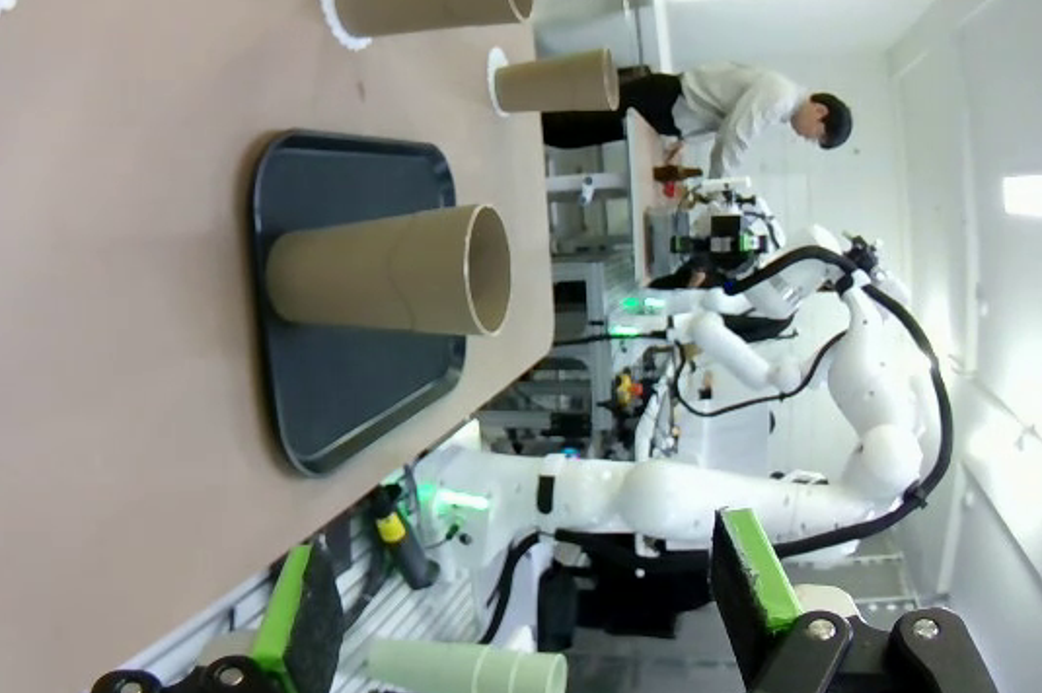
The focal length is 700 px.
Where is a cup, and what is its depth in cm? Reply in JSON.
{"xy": [429, 271], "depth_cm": 42.2}
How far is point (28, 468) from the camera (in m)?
0.294
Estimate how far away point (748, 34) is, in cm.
378.5
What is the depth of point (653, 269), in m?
2.469
